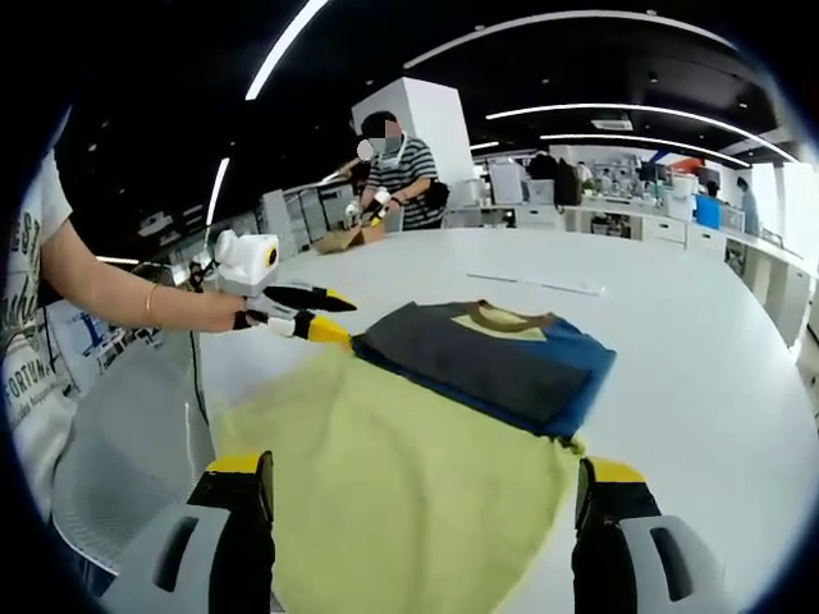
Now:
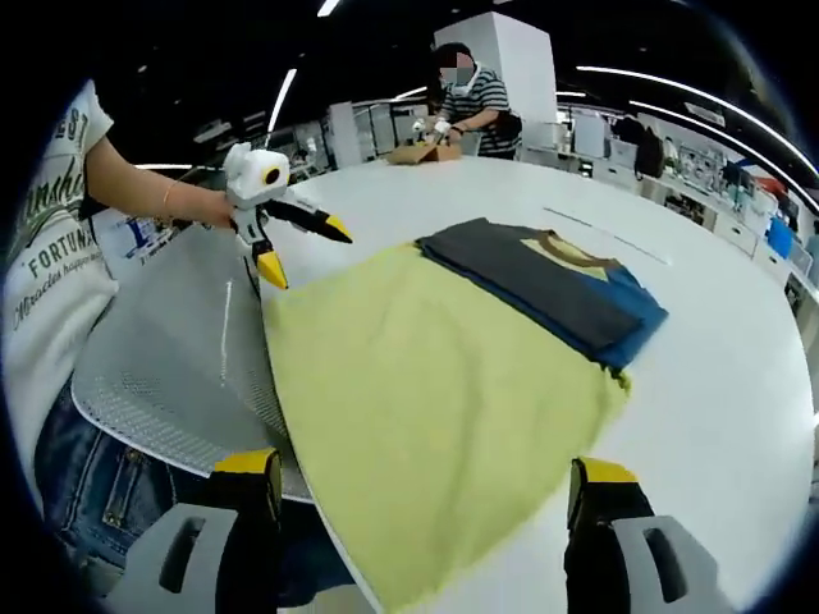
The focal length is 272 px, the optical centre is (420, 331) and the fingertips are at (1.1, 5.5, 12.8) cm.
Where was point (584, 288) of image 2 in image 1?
[521, 356]
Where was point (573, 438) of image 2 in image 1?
[531, 518]
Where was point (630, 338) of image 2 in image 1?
[577, 397]
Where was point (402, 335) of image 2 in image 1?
[343, 449]
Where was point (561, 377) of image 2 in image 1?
[507, 463]
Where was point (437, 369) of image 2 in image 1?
[380, 480]
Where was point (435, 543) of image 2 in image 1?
out of view
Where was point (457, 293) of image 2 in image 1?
[392, 395]
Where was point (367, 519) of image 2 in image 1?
out of view
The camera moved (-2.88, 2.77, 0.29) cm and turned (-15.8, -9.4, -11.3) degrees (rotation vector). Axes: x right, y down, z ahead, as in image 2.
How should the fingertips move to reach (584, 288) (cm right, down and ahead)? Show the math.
In image 1: (521, 356)
Lens distortion: too large to triangulate
Estimated depth ≈ 27.7 cm
Right of the camera ≈ 19.3 cm
Down from the camera ≈ -5.1 cm
Offset = (right, down, depth) − fingertips = (19.3, -5.1, 27.7) − (1.1, 5.5, 12.8) = (18.2, -10.6, 14.9) cm
Between the fingers? no
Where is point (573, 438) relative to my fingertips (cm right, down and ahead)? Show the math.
In image 1: (531, 518)
Lens distortion: too large to triangulate
Estimated depth ≈ 15.7 cm
Right of the camera ≈ 10.6 cm
Down from the camera ≈ 7.4 cm
Offset = (right, down, depth) − fingertips = (10.6, 7.4, 15.7) − (1.1, 5.5, 12.8) = (9.5, 1.9, 2.9) cm
Between the fingers? no
